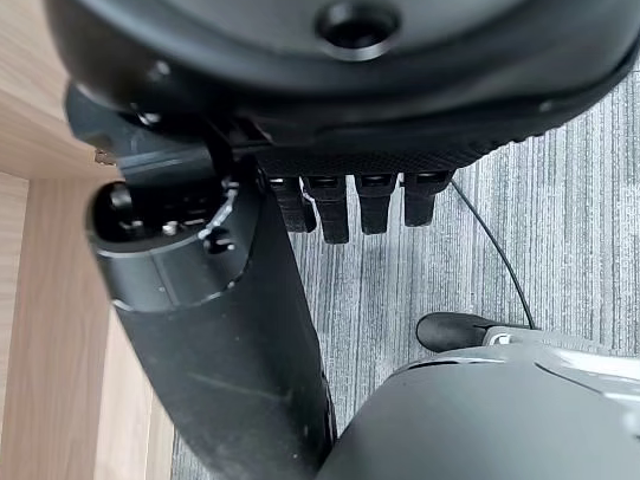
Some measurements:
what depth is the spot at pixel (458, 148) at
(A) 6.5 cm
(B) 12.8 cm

(A)

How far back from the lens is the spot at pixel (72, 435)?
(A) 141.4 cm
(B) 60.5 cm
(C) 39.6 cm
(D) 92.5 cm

(B)

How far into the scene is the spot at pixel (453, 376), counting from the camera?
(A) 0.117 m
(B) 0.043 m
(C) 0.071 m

(A)

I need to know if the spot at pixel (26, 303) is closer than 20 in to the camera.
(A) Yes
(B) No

(B)

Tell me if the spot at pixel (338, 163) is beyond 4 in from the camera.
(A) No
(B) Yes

(A)

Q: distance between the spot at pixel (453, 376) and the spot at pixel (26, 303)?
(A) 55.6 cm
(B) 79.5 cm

(B)

